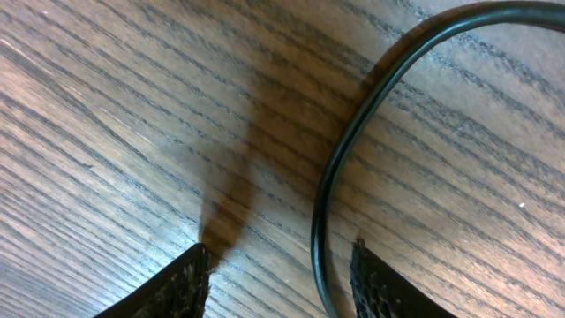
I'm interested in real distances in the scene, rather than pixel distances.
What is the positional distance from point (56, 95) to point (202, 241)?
0.06 metres

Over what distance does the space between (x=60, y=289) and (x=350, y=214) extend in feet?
0.36

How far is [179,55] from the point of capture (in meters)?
0.07

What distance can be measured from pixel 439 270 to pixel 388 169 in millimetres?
43

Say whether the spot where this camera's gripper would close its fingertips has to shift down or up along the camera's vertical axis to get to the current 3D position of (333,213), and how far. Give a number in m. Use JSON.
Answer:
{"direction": "up", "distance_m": 0.017}

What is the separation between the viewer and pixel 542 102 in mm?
75

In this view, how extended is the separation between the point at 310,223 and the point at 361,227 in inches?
0.64

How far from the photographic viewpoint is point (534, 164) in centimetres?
8.1

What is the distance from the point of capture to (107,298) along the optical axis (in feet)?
0.35

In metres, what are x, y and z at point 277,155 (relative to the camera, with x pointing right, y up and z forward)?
(-0.002, 0.001, 0.083)

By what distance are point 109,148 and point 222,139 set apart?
0.03 m

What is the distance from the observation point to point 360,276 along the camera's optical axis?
82 millimetres

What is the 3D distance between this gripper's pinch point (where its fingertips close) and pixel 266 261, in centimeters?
0.5

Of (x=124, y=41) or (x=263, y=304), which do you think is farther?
(x=263, y=304)

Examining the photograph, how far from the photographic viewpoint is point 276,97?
77mm

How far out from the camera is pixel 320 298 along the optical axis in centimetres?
10.1

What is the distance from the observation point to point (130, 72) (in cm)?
7.6

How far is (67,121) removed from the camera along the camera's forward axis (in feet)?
0.27

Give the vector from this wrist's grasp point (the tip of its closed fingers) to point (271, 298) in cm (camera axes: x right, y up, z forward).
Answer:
(-0.3, -1.6, 0.8)

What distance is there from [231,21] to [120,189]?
0.06m

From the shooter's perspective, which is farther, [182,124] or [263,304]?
[263,304]

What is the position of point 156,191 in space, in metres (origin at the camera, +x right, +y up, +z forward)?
(-0.039, -0.010, 0.088)

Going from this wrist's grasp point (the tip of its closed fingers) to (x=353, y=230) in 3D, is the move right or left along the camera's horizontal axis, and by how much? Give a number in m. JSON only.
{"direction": "right", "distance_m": 0.023}

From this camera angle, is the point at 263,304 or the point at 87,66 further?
the point at 263,304

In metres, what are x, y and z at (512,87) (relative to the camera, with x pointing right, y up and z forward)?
(0.060, 0.019, 0.074)
